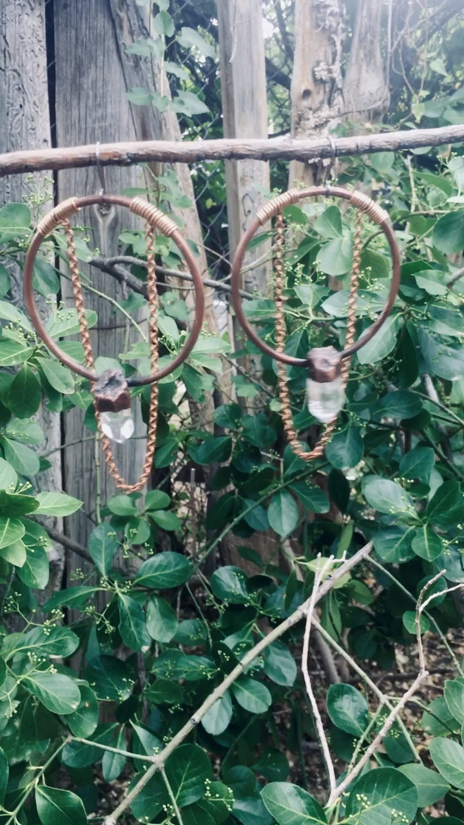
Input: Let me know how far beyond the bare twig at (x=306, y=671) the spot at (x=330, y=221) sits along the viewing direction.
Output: 74 mm
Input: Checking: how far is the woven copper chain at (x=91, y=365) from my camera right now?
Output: 398 mm
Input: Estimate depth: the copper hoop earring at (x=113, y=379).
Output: 377 mm
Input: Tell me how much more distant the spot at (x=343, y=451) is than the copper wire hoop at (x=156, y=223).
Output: 118 mm
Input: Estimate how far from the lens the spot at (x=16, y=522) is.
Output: 405 mm
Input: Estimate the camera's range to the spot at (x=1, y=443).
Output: 465 mm
